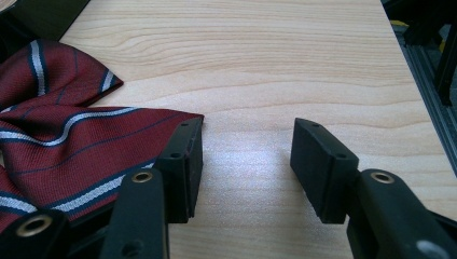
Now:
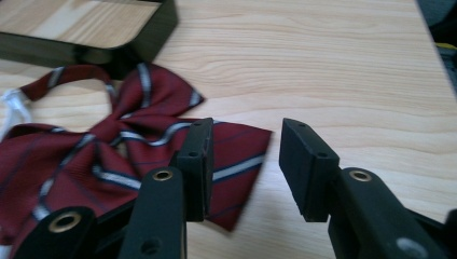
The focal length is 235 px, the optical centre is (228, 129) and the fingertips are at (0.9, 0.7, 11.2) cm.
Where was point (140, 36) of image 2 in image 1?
[26, 2]
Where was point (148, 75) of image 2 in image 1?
[39, 55]
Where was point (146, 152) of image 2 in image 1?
[34, 156]
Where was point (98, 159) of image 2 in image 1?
out of view
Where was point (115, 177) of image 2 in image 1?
out of view
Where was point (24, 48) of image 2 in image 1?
out of view
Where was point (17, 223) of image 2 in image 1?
out of view
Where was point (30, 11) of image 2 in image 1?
out of view
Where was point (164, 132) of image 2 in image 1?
[62, 127]
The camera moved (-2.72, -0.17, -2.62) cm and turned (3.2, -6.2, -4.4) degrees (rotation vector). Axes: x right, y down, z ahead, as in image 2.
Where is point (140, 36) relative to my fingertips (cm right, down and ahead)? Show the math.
In image 1: (26, 2)
Lens distortion: small
Corrected for the turn = (26, 2) rotated by (-3.2, 6.2, 4.4) degrees = (80, 15)
Parallax in x = 80 - 140 = -60 px
Pixels from centre = 80 - 228 = -148 px
Depth = (focal length * move right - pixels from centre * move ahead) / parallax = (235 * (-2.72) - (-148) * (-2.62)) / (-60) = (-639.2 - 387.76) / (-60) = -1026.96 / (-60) = 17.1 cm
Right of the camera = (x - centre x) * depth / focal length = (140 - 228) * 17.1 / 235 = -6.4 cm
Down from the camera = (y - centre y) * depth / focal length = (36 - 129) * 17.1 / 235 = -6.8 cm
From the fingertips = (right, down, depth) - fingertips = (-6.4, -6.8, 17.1) - (0.9, 0.7, 11.2) = (-7.3, -7.5, 5.9) cm
Would the fingertips close on that exact spot? no
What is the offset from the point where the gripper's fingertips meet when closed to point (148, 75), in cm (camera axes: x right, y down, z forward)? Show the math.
In image 1: (39, 55)
Lens distortion: small
Corrected for the turn = (39, 55) rotated by (-3.2, 6.2, 4.4) degrees = (85, 62)
Parallax in x = 85 - 148 = -63 px
Pixels from centre = 85 - 228 = -143 px
Depth = (focal length * move right - pixels from centre * move ahead) / parallax = (235 * (-2.72) - (-143) * (-2.62)) / (-63) = (-639.2 - 374.66) / (-63) = -1013.86 / (-63) = 16.1 cm
Right of the camera = (x - centre x) * depth / focal length = (148 - 228) * 16.1 / 235 = -5.5 cm
Down from the camera = (y - centre y) * depth / focal length = (75 - 129) * 16.1 / 235 = -3.7 cm
From the fingertips = (right, down, depth) - fingertips = (-5.5, -3.7, 16.1) - (0.9, 0.7, 11.2) = (-6.4, -4.4, 4.9) cm
Would the fingertips close on that exact spot? no
